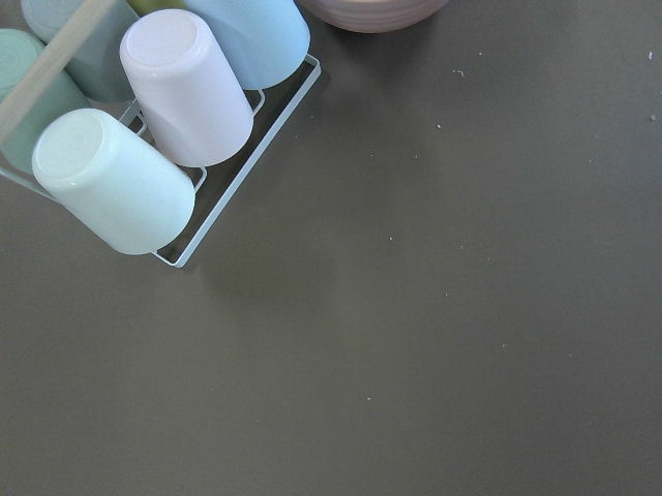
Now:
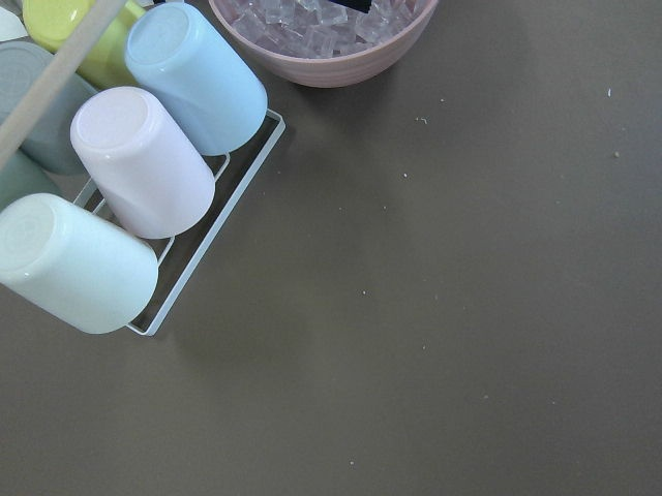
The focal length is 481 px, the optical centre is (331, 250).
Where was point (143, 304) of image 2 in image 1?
[177, 231]
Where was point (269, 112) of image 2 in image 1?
[307, 55]
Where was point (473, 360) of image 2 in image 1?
[492, 309]
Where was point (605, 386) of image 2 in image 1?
[621, 343]
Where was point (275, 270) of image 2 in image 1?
[303, 212]
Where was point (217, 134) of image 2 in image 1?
[259, 67]
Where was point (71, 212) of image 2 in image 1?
[118, 129]
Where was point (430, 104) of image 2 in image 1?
[468, 57]
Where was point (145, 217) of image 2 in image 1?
[185, 143]
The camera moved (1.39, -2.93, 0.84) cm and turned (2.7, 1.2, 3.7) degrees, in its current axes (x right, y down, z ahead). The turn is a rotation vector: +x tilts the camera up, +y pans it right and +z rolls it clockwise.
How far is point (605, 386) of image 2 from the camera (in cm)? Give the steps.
Same point in image 1: (621, 343)
Lens distortion: small
With the camera's turn undone = (621, 343) rotated by (-2.7, -1.2, -3.7) degrees = (616, 347)
Shift in y = 347 - 386 = -39 px
Pixels from centre = 347 - 250 = 97 px
Depth = (focal length * move down - pixels from centre * move ahead) / shift = (481 * (-2.93) - 97 * 0.84) / (-39) = (-1409.33 - 81.48) / (-39) = -1490.81 / (-39) = 38.2 cm
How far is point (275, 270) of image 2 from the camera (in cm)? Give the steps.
Same point in image 1: (303, 212)
Lens distortion: small
With the camera's turn undone = (303, 212) rotated by (-2.7, -1.2, -3.7) degrees = (291, 237)
Shift in y = 237 - 270 = -33 px
Pixels from centre = 237 - 250 = -13 px
Depth = (focal length * move down - pixels from centre * move ahead) / shift = (481 * (-2.93) - (-13) * 0.84) / (-33) = (-1409.33 - (-10.92)) / (-33) = -1398.41 / (-33) = 42.4 cm
